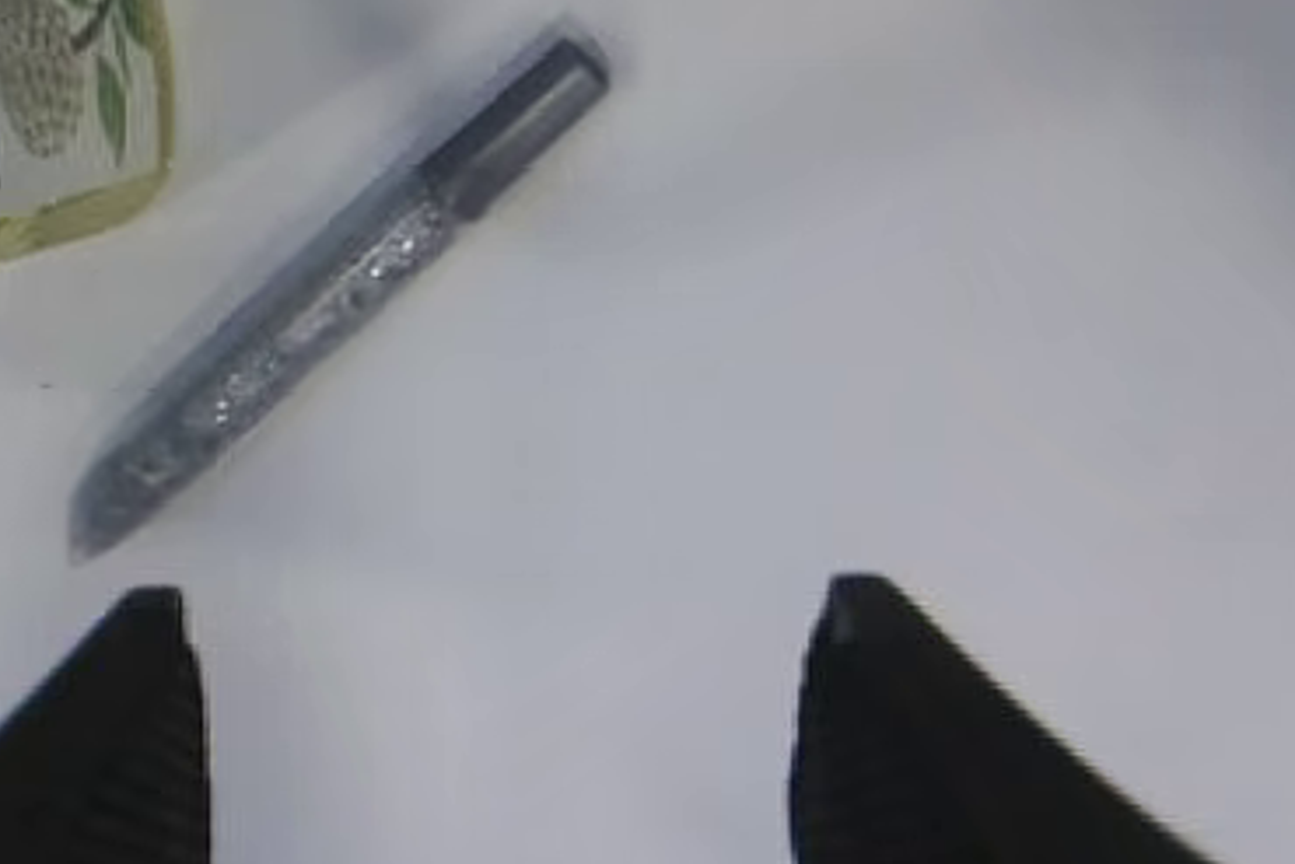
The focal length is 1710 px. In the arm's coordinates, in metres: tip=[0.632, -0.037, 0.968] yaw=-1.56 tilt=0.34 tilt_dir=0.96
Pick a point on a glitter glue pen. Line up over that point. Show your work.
Glitter glue pen: at (341, 288)
Spot straight below the gripper: (754, 195)
Offset right in the image ≈ -0.067 m
Offset up in the image ≈ -0.016 m
Image right, in the arm's axes = (cos(yaw), sin(yaw)) = (cos(-1.56), sin(-1.56)) = (0.011, -1.000)
Image up, in the arm's axes = (-sin(yaw), cos(yaw)) = (1.000, 0.011)
Move = offset right × image right + offset up × image up = -0.067 × (0.011, -1.000) + (-0.016) × (1.000, 0.011) = (-0.017, 0.067) m
Goal = tip + move = (0.632, -0.037) + (-0.017, 0.067) = (0.615, 0.030) m
Distance to move = √((-0.017)² + 0.067²) = 0.069 m
Lined up already (within 0.02 m)? 0.069 ≥ 0.02, so no
